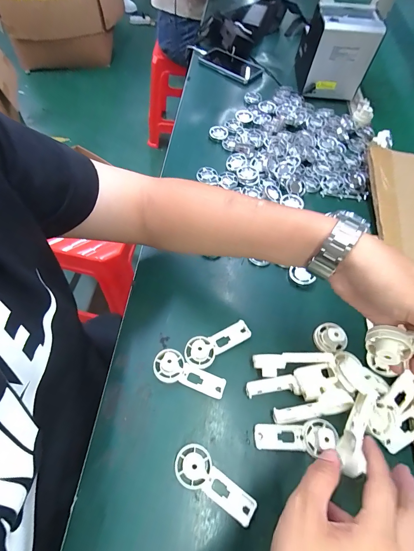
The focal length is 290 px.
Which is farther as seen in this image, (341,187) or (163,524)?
(341,187)

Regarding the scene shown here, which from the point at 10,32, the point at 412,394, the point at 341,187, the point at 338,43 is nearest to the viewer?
the point at 412,394

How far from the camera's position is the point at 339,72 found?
69.1cm

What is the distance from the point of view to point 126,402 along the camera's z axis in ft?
1.174

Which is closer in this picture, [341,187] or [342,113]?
[341,187]

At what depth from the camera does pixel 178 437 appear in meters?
0.344

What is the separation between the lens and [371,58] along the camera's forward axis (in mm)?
651

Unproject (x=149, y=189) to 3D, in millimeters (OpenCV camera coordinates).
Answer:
(-69, -102, 343)

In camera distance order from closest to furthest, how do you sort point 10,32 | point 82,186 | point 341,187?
point 82,186 < point 341,187 < point 10,32

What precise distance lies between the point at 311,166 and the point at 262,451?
1.626 ft

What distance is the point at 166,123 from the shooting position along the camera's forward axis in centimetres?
159.1

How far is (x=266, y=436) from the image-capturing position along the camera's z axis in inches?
13.75

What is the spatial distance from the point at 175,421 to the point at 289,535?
0.167 m

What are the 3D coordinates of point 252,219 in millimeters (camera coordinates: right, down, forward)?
(45, -56, 298)

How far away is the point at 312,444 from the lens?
34.5 cm

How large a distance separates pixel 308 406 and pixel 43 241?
33.7 centimetres

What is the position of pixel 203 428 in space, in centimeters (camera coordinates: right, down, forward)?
(-0.5, 18.3, 35.1)

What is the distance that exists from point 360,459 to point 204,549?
0.182 metres

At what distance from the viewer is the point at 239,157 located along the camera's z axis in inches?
22.67

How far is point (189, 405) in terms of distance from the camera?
362 millimetres

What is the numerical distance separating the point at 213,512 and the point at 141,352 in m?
0.190

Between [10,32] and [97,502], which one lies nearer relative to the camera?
[97,502]

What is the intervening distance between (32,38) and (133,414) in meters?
2.571
